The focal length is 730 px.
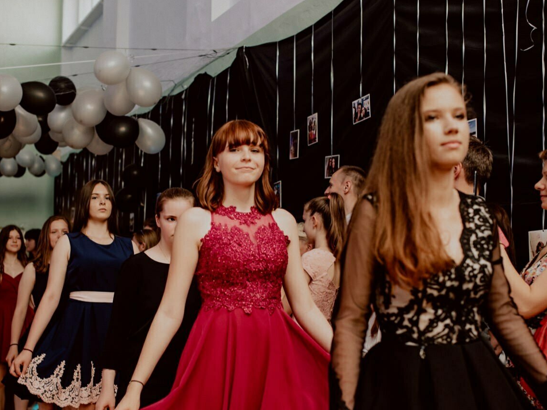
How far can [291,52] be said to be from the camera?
5987 millimetres

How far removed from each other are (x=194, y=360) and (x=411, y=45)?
9.41ft

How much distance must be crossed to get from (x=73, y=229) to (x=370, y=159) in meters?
2.06

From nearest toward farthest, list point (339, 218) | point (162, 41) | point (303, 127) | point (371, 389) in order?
1. point (371, 389)
2. point (339, 218)
3. point (303, 127)
4. point (162, 41)

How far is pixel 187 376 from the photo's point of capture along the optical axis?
85.4 inches

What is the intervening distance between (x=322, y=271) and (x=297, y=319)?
1.17 metres

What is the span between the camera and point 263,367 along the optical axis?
85.7 inches

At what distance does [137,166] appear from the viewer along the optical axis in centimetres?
860

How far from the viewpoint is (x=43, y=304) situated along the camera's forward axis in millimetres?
3713

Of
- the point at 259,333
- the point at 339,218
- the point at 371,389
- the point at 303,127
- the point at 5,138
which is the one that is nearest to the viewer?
the point at 371,389

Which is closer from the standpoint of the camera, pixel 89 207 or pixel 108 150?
pixel 89 207

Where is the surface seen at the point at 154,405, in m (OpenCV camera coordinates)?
(-0.36, 0.61, 2.17)

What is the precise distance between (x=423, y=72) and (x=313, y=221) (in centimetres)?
127

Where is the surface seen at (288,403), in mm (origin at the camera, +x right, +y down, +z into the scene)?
(45, 581, 2104)

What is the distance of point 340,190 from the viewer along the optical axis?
12.8 feet

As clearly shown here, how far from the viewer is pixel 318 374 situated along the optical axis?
2.24 meters

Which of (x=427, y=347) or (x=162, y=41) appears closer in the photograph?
(x=427, y=347)

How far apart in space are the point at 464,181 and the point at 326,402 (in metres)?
1.12

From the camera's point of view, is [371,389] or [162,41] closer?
[371,389]

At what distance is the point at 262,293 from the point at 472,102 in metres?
2.10

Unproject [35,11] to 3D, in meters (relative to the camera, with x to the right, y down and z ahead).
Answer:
(-4.63, -3.76, 14.26)

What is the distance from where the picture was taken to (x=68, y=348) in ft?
12.4

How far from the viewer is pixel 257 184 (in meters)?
2.46
